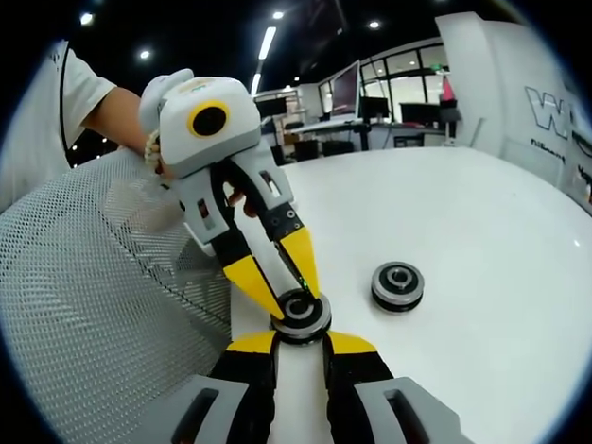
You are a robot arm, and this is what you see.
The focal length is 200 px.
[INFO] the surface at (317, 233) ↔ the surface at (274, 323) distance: 13.5 centimetres
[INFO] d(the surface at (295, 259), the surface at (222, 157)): 9.4 centimetres
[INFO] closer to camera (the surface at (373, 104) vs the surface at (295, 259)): the surface at (295, 259)
